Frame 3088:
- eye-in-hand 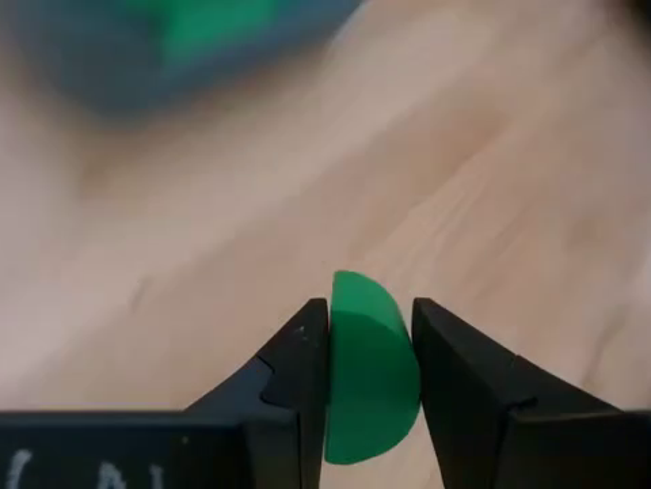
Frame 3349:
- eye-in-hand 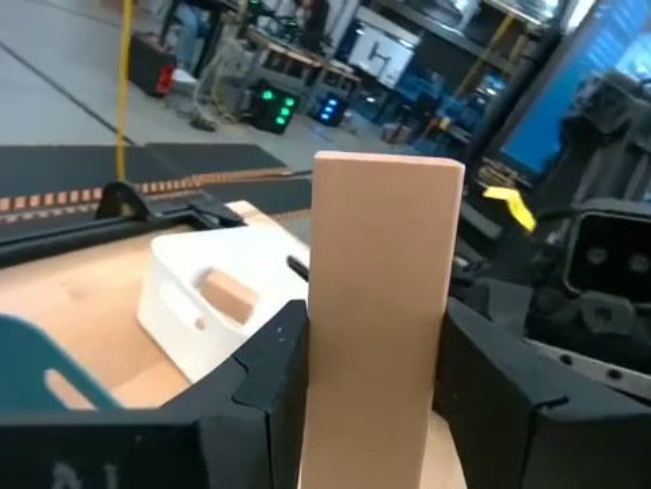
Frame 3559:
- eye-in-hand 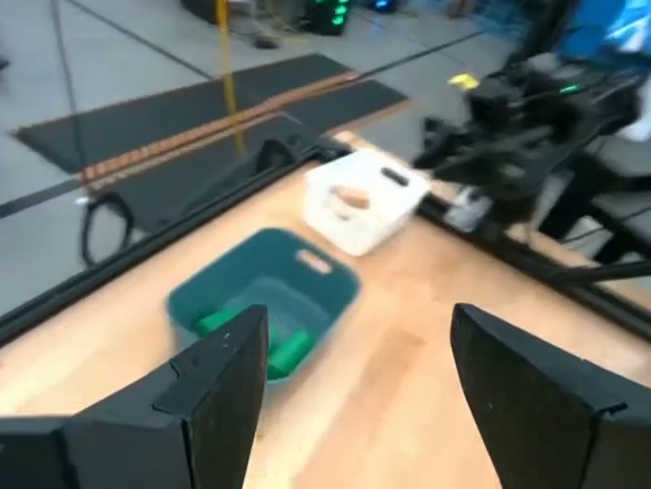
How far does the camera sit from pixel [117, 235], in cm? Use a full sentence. From where the picture was taken, pixel [117, 235] is about 162 cm away.
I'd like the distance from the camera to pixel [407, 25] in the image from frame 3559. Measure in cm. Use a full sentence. Pixel [407, 25] in the image from frame 3559 has a depth from the camera of 531 cm.
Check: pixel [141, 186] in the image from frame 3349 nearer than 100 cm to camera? Nope
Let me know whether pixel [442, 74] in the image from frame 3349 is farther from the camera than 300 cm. Yep
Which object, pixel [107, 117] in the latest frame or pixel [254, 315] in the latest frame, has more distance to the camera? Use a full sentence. Seen from the camera, of pixel [107, 117] in the latest frame and pixel [254, 315] in the latest frame the further one is pixel [107, 117] in the latest frame.
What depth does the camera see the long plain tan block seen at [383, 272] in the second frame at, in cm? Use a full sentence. From where the picture was taken, the long plain tan block seen at [383, 272] in the second frame is about 9 cm away.
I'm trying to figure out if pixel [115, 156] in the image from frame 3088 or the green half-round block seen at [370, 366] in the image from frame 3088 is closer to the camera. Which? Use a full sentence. Of pixel [115, 156] in the image from frame 3088 and the green half-round block seen at [370, 366] in the image from frame 3088, the lower depth value goes to the green half-round block seen at [370, 366] in the image from frame 3088.
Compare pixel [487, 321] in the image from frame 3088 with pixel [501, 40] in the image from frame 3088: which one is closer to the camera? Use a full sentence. Between pixel [487, 321] in the image from frame 3088 and pixel [501, 40] in the image from frame 3088, the one more in the foreground is pixel [487, 321] in the image from frame 3088.
